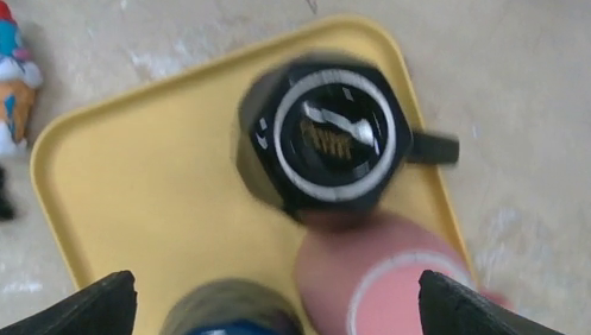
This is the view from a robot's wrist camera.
### I'd like the distance from the camera to the yellow tray at (136,201). Give it in cm. No need to be exact. Leave out the unit.
30

### distance camera point (211,55)
Give it in cm. No need to be exact. Leave out the unit.
31

### How far away does the pink cup at (385,309) sit from the point where this was shot in cm? No need to be exact. Leave out the unit.
21

### Depth estimate for the black mug at (326,144), please. Give it in cm. No need to be exact. Leave out the unit.
20

